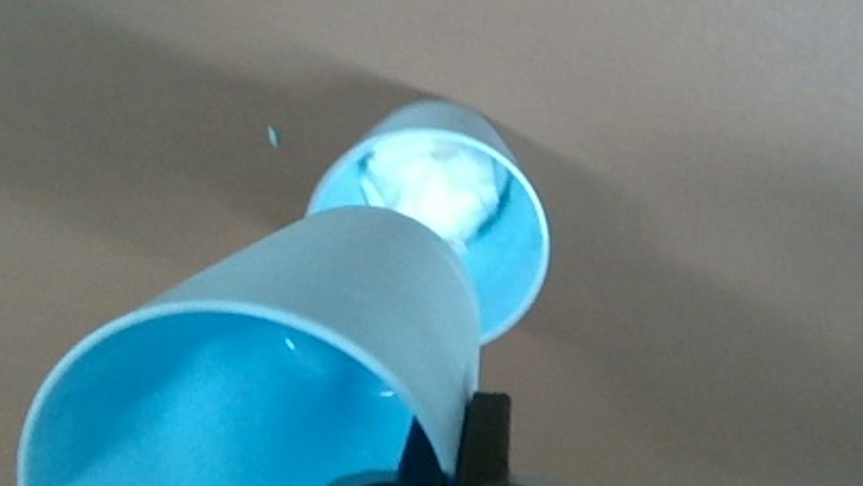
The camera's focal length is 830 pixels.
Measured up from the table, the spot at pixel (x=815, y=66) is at zero centimetres.
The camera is thirty-two centimetres above the table.
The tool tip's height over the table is eighteen centimetres.
